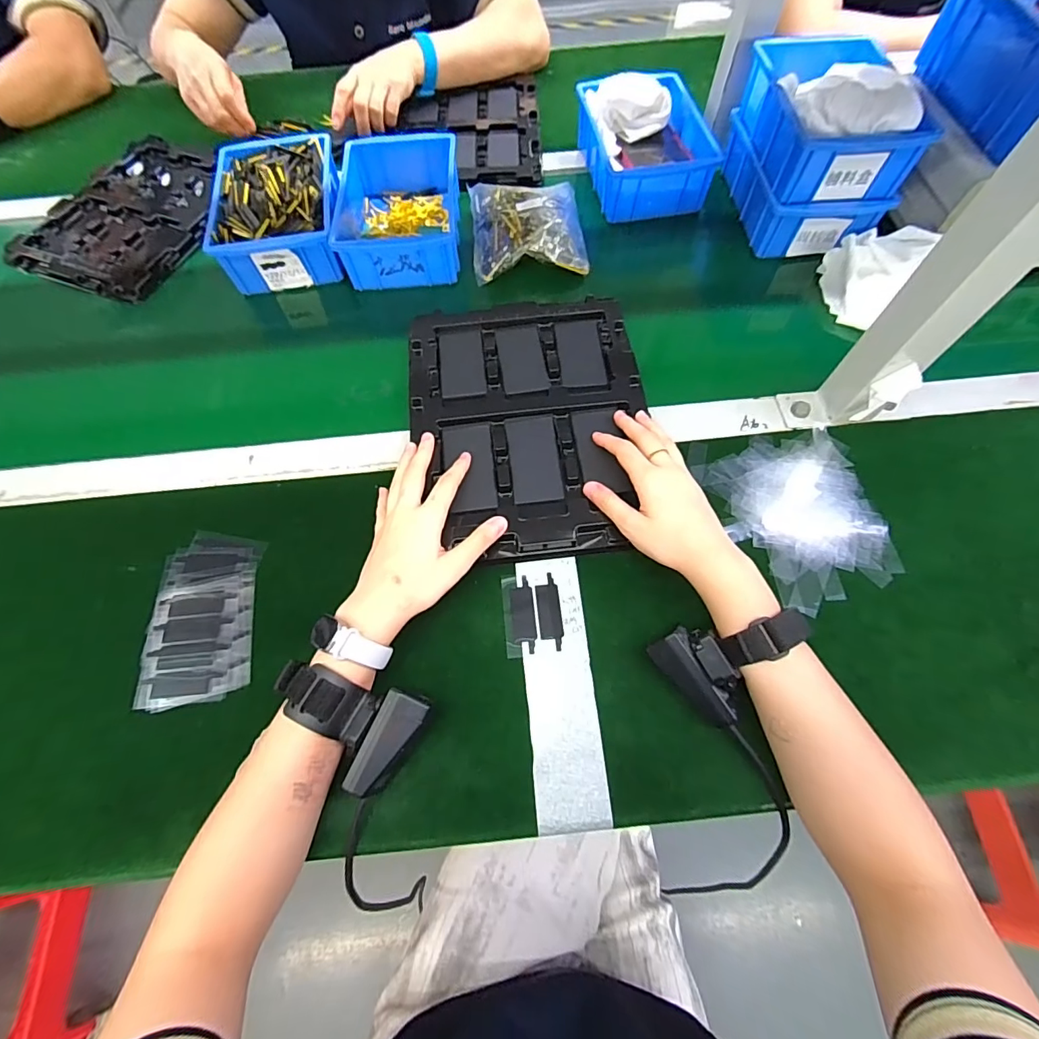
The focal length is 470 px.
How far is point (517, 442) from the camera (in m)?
0.434
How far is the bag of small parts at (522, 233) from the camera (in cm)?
56.7
